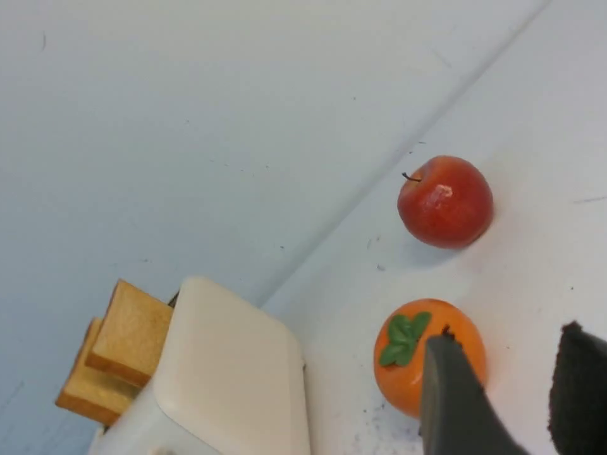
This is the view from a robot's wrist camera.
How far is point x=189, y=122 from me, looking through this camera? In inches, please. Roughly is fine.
31
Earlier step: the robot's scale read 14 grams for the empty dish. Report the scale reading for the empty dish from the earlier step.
14 grams
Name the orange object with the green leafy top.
A persimmon
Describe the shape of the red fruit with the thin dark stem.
It is round, roughly like a ball.
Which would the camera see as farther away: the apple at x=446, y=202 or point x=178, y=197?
point x=178, y=197
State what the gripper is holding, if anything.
It isn't holding anything.
